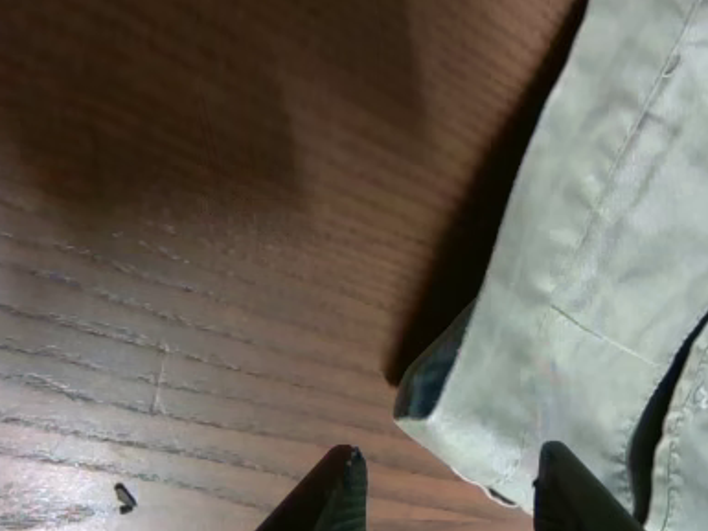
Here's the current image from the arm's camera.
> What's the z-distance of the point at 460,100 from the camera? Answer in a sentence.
The camera is 14.6 centimeters from the point at 460,100.
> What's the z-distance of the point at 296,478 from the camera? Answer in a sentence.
The camera is 15.8 centimeters from the point at 296,478.
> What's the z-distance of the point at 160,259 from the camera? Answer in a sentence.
The camera is 13.0 centimeters from the point at 160,259.
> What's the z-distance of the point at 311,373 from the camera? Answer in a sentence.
The camera is 15.1 centimeters from the point at 311,373.
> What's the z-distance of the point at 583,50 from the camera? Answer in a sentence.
The camera is 15.4 centimeters from the point at 583,50.
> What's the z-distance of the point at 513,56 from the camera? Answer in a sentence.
The camera is 14.8 centimeters from the point at 513,56.
